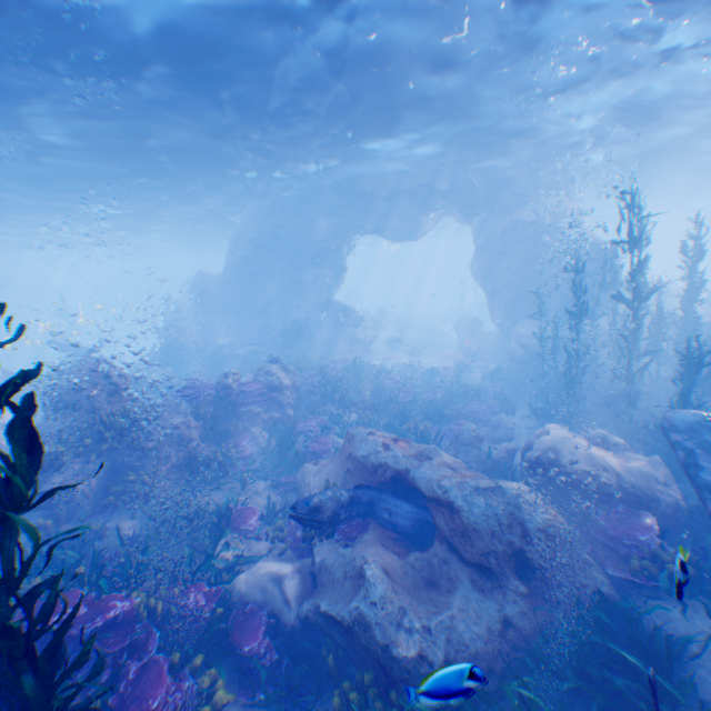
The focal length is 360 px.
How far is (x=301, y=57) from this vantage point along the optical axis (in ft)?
33.9

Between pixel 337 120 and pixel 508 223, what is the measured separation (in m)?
13.0

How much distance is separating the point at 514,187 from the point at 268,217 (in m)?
16.3

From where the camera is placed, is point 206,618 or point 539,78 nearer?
point 206,618

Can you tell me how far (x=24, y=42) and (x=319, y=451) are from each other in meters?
13.7

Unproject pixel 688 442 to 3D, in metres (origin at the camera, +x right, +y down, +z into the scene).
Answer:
(7.09, 1.86, 7.58)

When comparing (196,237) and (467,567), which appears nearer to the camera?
(467,567)

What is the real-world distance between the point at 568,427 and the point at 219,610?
12.2 m

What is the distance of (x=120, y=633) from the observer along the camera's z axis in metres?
5.57

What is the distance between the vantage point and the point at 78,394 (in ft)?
34.6

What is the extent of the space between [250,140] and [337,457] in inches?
550

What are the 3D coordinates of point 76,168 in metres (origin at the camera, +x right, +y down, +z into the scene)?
(-13.39, -8.97, 17.03)

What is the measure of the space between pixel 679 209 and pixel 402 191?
1752 inches

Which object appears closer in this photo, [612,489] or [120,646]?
[120,646]

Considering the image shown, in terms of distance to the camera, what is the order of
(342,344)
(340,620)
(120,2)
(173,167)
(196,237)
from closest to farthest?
(340,620), (120,2), (173,167), (342,344), (196,237)

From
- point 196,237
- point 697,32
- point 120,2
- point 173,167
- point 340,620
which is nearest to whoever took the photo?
point 340,620

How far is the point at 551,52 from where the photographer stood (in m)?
11.0

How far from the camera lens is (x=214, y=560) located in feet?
26.9

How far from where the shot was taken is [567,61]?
11570mm

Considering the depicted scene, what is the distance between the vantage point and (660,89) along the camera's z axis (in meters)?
13.9

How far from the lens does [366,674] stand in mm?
5789

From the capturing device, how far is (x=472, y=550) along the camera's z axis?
677 centimetres

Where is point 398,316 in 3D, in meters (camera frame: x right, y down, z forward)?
(5.18, -4.78, 43.06)
